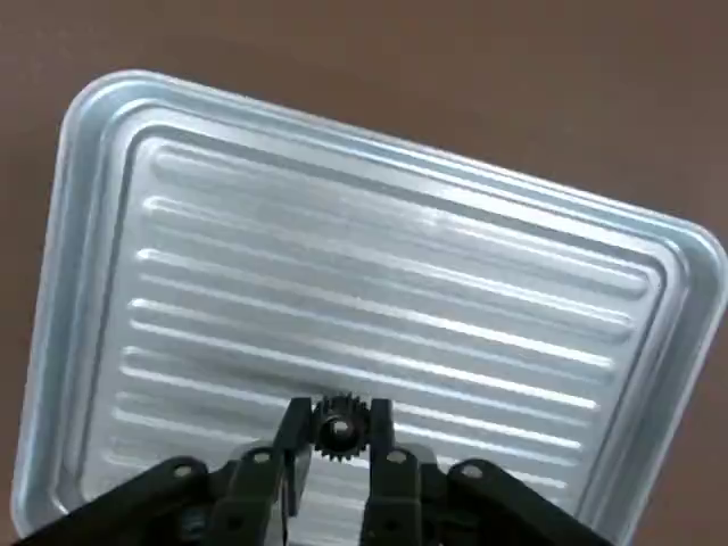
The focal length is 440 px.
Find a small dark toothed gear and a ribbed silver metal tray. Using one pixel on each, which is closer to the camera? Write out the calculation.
Small dark toothed gear: at (342, 414), depth ≈ 14.9 cm
Ribbed silver metal tray: at (251, 255), depth ≈ 17.0 cm
Compare the depths: 14.9 < 17.0
Answer: small dark toothed gear
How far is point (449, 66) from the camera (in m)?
0.164
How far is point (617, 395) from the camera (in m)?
0.192
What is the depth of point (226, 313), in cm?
17.4
